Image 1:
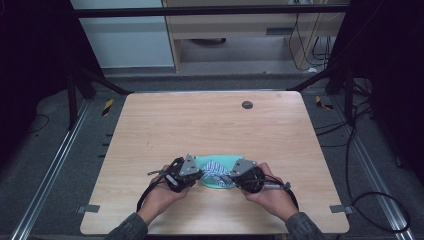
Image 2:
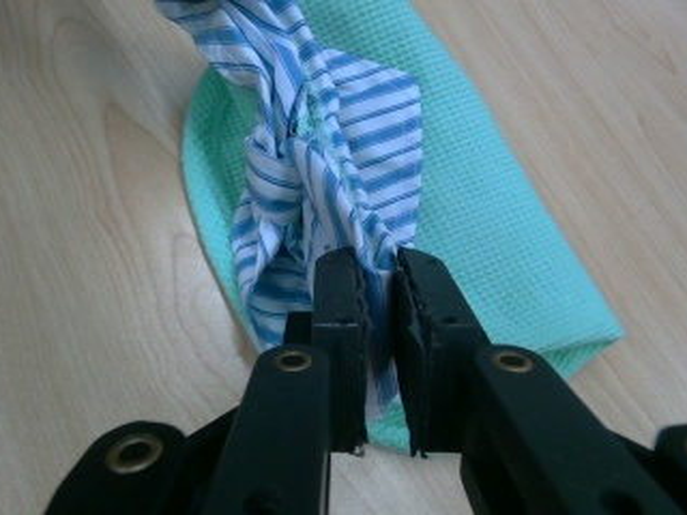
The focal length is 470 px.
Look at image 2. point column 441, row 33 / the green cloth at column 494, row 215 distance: 4.3 inches
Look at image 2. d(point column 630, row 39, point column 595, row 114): 2.8 inches
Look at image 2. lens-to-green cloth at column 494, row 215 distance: 6.6 inches
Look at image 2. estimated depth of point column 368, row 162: 6.2 inches
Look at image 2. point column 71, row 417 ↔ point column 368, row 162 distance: 4.6 inches
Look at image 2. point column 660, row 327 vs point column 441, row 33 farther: point column 441, row 33
